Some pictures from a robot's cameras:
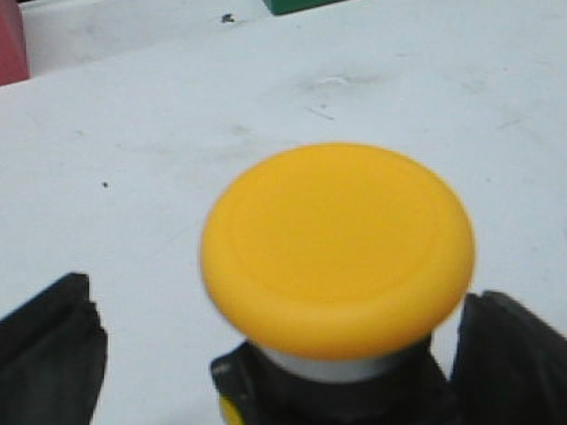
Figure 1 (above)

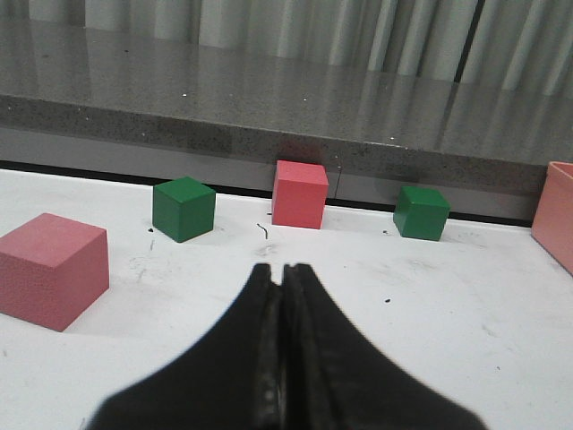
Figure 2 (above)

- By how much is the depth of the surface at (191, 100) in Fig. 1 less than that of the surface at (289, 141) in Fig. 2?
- 310 mm.
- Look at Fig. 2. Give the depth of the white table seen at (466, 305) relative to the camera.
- 437 mm.
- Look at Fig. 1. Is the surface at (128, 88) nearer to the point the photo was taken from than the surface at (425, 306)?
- Nope.
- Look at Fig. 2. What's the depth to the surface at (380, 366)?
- 68 mm.
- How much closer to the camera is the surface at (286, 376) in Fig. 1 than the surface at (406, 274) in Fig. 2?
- 376 mm.
